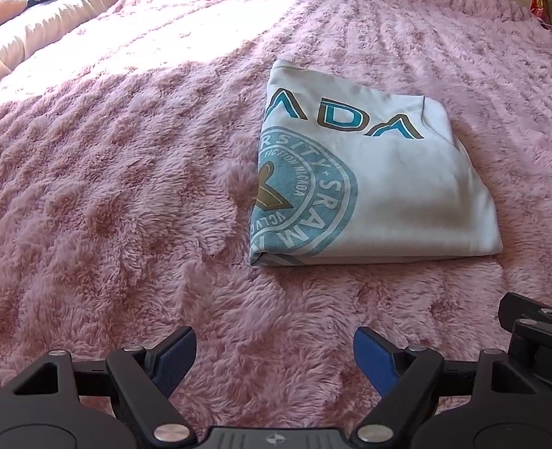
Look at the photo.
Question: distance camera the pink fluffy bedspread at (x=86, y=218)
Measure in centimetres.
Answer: 33.5 centimetres

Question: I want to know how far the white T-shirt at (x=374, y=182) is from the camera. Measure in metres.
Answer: 0.326 metres

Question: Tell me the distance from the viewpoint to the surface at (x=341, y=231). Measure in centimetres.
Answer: 29.5 centimetres

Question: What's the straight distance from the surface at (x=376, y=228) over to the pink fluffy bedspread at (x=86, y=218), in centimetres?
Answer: 29.4 centimetres

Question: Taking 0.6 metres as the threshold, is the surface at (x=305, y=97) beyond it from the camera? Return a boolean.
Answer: false

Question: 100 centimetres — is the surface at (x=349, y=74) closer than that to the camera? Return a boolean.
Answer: true

